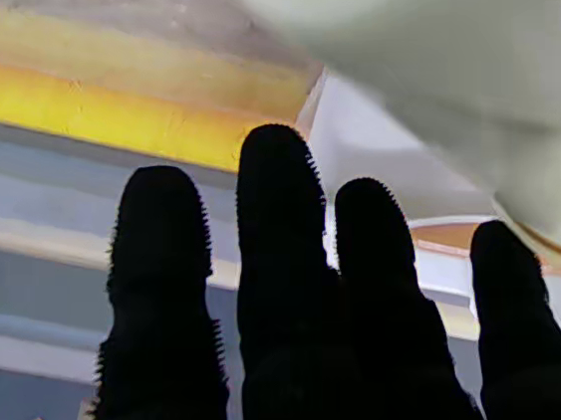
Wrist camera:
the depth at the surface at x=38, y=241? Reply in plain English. In camera coordinates, the surface at x=38, y=241 has a depth of 59.5 centimetres.
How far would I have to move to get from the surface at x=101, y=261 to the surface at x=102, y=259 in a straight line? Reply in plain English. The estimated distance from the surface at x=102, y=259 to the surface at x=101, y=261 is 0.2 centimetres.
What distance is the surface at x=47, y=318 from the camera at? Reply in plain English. The range from the camera to the surface at x=47, y=318 is 58.3 centimetres.
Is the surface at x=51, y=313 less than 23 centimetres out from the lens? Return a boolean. False
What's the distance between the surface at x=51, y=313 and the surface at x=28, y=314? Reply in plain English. The segment joining the surface at x=51, y=313 and the surface at x=28, y=314 has a length of 2.0 centimetres.
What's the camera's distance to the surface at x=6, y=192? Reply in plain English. From where the picture was taken, the surface at x=6, y=192 is about 60.3 centimetres away.
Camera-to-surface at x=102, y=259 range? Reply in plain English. Seen from the camera, the surface at x=102, y=259 lies at a depth of 58.6 centimetres.
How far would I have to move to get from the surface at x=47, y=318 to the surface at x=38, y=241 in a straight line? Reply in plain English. A straight line from the surface at x=47, y=318 to the surface at x=38, y=241 would be 7.4 centimetres long.
